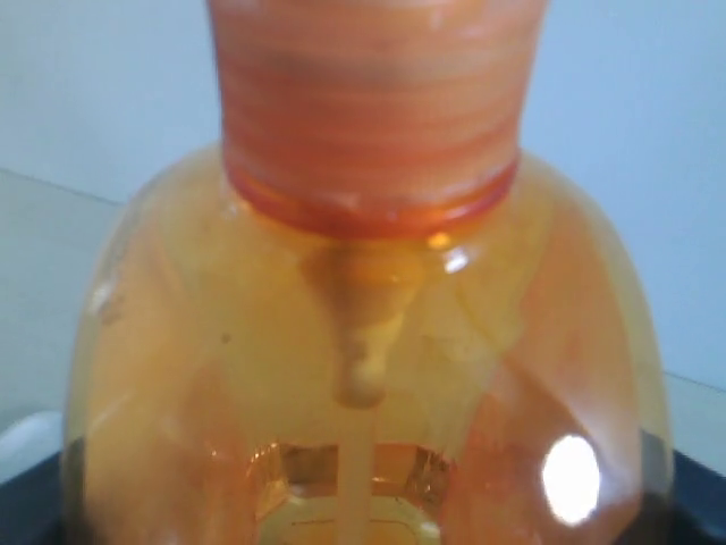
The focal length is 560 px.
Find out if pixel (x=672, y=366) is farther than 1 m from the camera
Nope.
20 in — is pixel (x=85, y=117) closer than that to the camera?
Nope.
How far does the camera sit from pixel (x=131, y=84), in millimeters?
640 mm or so.
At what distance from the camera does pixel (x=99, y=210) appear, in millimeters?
The camera is 794 mm from pixel (x=99, y=210).
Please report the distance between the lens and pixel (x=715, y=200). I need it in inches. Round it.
17 in from the camera.
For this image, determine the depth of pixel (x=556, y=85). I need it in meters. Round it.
Estimated at 0.43 m.
